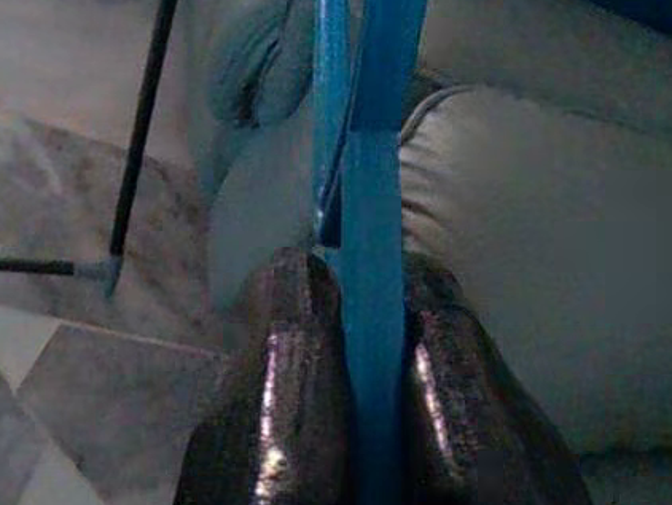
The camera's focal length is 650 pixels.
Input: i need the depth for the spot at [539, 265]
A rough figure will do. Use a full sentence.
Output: From where the picture was taken, the spot at [539, 265] is about 36 cm away.
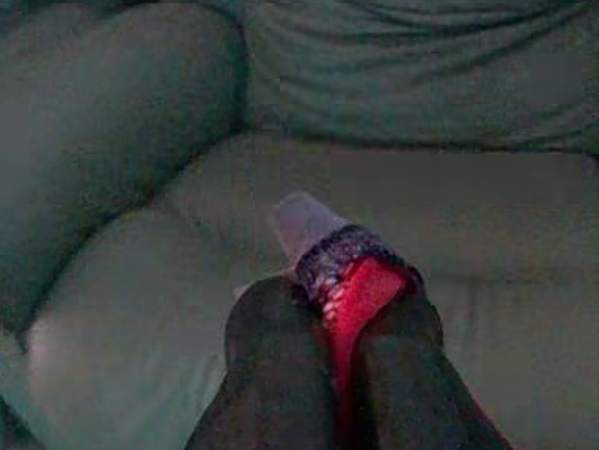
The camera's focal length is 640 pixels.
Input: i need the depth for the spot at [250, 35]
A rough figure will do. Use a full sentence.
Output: From where the picture was taken, the spot at [250, 35] is about 93 cm away.
